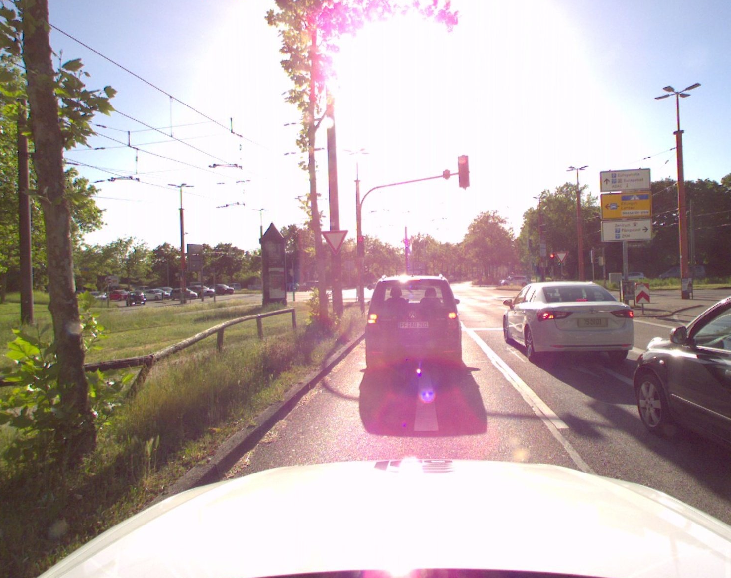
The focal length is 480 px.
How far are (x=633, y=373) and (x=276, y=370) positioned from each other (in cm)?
494

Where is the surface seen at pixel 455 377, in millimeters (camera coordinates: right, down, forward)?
(1443, 1378, 7490)

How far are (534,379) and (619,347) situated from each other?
79.3 inches

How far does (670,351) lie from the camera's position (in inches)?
167

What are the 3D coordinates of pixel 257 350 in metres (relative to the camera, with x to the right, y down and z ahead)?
(-1.82, 1.05, 8.51)

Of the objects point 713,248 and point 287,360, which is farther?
point 713,248

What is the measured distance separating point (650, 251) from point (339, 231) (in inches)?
2432

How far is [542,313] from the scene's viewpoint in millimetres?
8077

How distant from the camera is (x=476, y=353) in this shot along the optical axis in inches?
383

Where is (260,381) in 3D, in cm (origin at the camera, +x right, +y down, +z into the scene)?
(-136, 120, 654)

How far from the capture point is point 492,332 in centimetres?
1344

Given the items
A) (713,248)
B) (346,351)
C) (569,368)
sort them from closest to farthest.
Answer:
(569,368), (346,351), (713,248)

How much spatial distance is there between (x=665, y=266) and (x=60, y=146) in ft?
236

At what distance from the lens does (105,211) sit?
32.9m

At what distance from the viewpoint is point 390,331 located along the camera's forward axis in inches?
323

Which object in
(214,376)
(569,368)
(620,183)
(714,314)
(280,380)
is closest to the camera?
(714,314)

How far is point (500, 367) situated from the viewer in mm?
8197

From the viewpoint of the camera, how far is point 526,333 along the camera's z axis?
9180 millimetres

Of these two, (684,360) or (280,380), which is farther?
(280,380)

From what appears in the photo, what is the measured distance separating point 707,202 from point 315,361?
218 ft

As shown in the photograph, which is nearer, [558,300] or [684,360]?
[684,360]

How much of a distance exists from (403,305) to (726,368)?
22.5ft

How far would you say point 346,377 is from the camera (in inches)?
304
